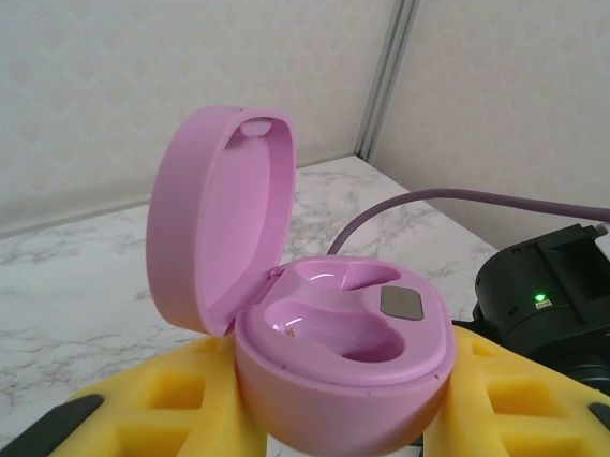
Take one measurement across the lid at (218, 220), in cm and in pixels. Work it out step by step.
Physical size ≈ 3.8 cm
Edges: (202, 332), (235, 107)
Size in the image = √((235 − 202)² + (332 − 107)²) = 227 px
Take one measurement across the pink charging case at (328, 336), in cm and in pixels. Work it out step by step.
Physical size ≈ 5.9 cm
Edges: (167, 149), (416, 438)
Size in the image = √((416 − 167)² + (438 − 149)²) = 381 px
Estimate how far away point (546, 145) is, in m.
0.712
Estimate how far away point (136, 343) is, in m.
0.431
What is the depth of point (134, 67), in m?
0.526
